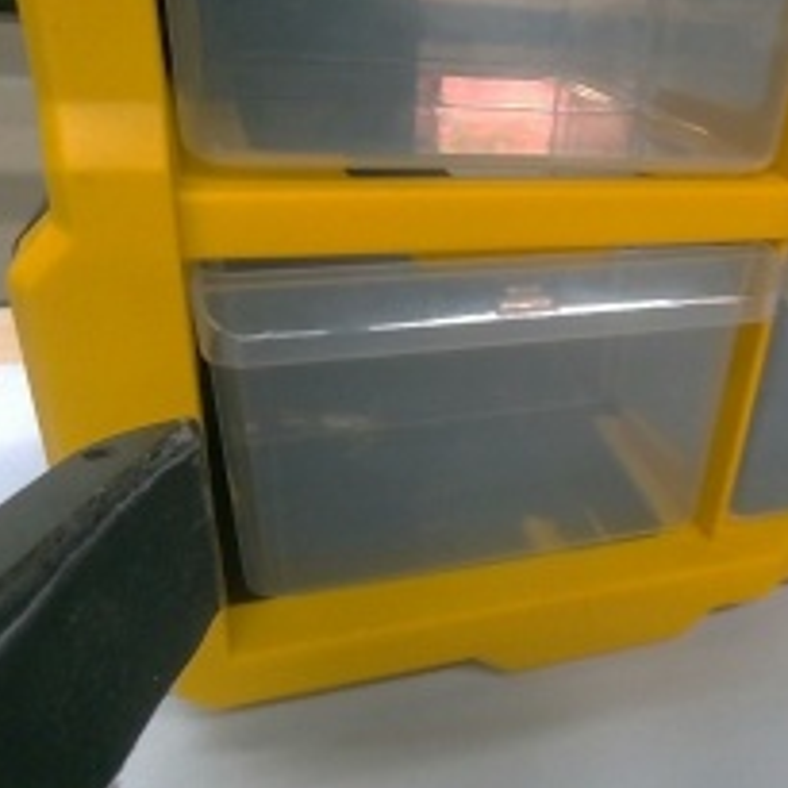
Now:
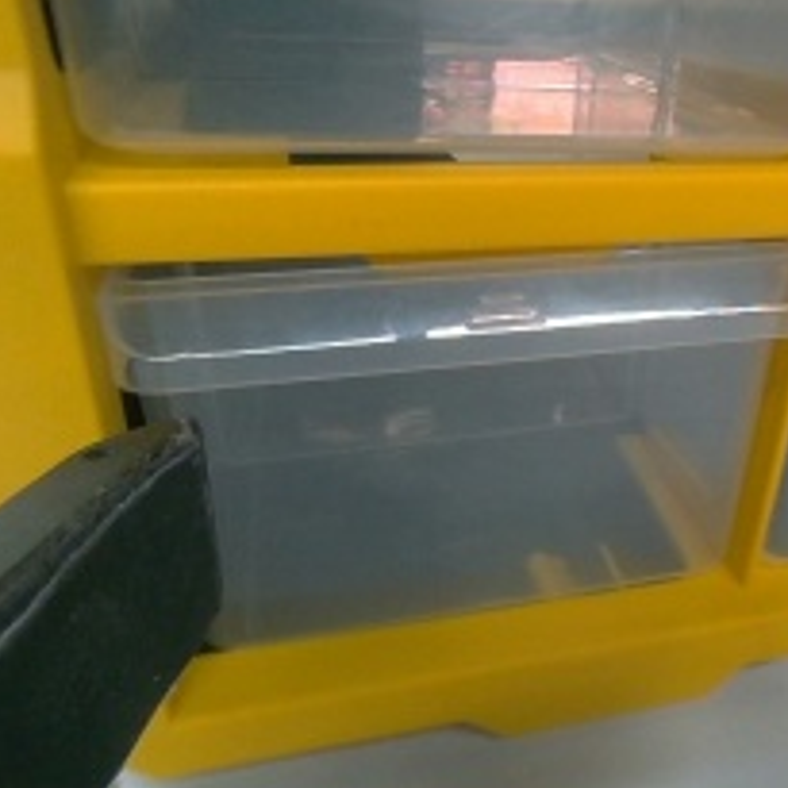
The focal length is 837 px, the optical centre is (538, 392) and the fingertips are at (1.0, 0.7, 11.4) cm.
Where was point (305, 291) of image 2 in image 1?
[364, 282]
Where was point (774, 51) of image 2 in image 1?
[738, 81]
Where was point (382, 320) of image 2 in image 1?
[427, 307]
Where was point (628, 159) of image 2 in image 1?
[622, 176]
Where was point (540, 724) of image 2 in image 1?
[538, 661]
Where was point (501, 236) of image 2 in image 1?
[522, 237]
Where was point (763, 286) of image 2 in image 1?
[731, 280]
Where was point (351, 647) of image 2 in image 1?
[375, 595]
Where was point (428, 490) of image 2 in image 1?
[446, 457]
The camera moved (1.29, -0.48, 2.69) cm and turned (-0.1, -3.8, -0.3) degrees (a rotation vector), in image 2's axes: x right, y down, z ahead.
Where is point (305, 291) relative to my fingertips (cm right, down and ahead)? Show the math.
Match in image 1: (364, 282)
Lens distortion: small
Corrected for the turn = (364, 282) rotated by (0.1, 3.8, 0.3) degrees = (422, 281)
Shift in x = 422 - 305 = 117 px
Pixels from centre = 422 - 538 = -116 px
Depth = (focal length · move right - pixels from centre · move ahead) / shift = (837 · 1.29 - (-116) · 2.69) / 117 = (1079.73 - (-312.04)) / 117 = 1391.77 / 117 = 11.9 cm
Right of the camera = (x - centre x) · depth / focal length = (305 - 538) · 11.9 / 837 = -3.3 cm
Down from the camera = (y - centre y) · depth / focal length = (291 - 392) · 11.9 / 837 = -1.4 cm
Offset = (right, down, depth) - fingertips = (-3.3, -1.4, 11.9) - (1.0, 0.7, 11.4) = (-4.3, -2.1, 0.5) cm
Between the fingers? no
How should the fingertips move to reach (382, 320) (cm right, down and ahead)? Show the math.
Match in image 1: (427, 307)
Lens distortion: small
Corrected for the turn = (427, 307) rotated by (0.1, 3.8, 0.3) degrees = (484, 306)
Shift in x = 484 - 382 = 102 px
Pixels from centre = 484 - 538 = -54 px
Depth = (focal length · move right - pixels from centre · move ahead) / shift = (837 · 1.29 - (-54) · 2.69) / 102 = (1079.73 - (-145.26)) / 102 = 1224.99 / 102 = 12.0 cm
Right of the camera = (x - centre x) · depth / focal length = (382 - 538) · 12.0 / 837 = -2.2 cm
Down from the camera = (y - centre y) · depth / focal length = (320 - 392) · 12.0 / 837 = -1.0 cm
Offset = (right, down, depth) - fingertips = (-2.2, -1.0, 12.0) - (1.0, 0.7, 11.4) = (-3.2, -1.7, 0.6) cm
Between the fingers? maybe
